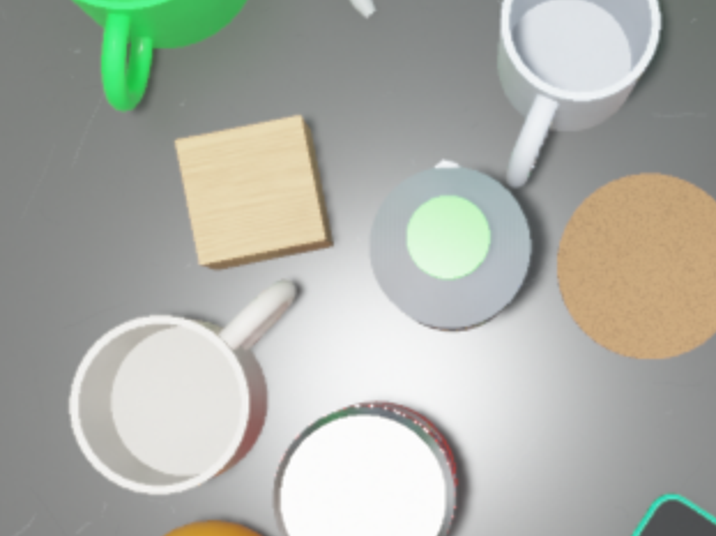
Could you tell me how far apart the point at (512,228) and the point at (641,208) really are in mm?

Approx. 159 mm

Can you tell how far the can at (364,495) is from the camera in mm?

Approx. 784 mm

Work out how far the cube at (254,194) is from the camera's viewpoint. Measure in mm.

Approx. 847 mm

